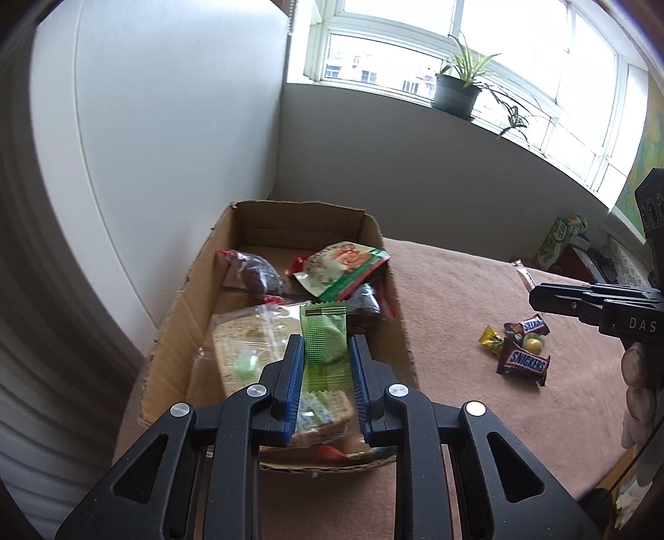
What is the Euclidean distance between the rough corrugated cardboard box at x=194, y=290 and the spot at x=319, y=115? (in cm) Roughly is fine. Reply in plain English.
Answer:
Around 61 centimetres, point to point.
Checking: how far is the spot at x=264, y=123 from the spot at x=371, y=69? (in cm) Roughly is fine. Reply in plain English.
Answer:
About 101 centimetres.
Guess how far the rough corrugated cardboard box at x=194, y=290 is from the lens. (in cm) Roughly is fine. Reply in plain English.
Answer:
About 20 centimetres.
Give me the depth of the spot at x=270, y=298. (in cm) Roughly is fine. Reply in plain English.
Answer:
Close to 22 centimetres.
Between the spot at x=270, y=298 and the spot at x=452, y=340, how far is it? (in cm) Roughly is fine. Reply in plain English.
Answer:
Roughly 20 centimetres.
Find out if the spot at x=452, y=340 is farther than 10 centimetres from the camera
Answer:
Yes
Distance of the spot at x=371, y=69 from the lens? (in cm) Roughly is fine. Reply in plain English.
Answer:
103 centimetres from the camera.
Is the spot at x=328, y=336 nearer the camera than the spot at x=410, y=435 is?
Answer:
No
